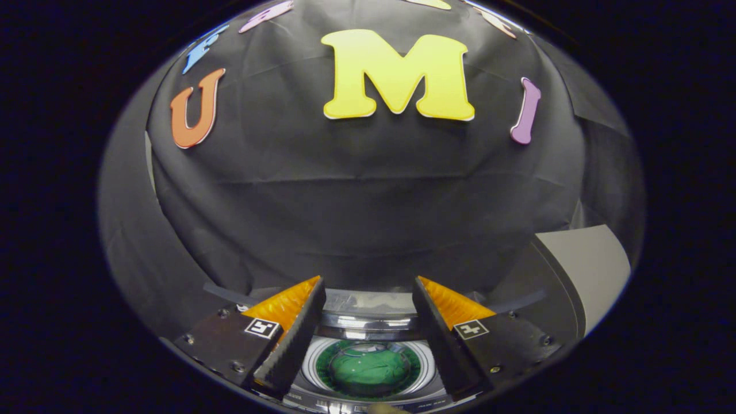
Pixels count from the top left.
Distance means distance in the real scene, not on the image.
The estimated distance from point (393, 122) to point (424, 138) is 9.0 centimetres.
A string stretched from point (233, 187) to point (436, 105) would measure 62.8 centimetres.
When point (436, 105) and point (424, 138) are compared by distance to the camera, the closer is point (436, 105).
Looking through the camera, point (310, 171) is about 44.7 centimetres away.
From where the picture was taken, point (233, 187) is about 45.1 centimetres away.
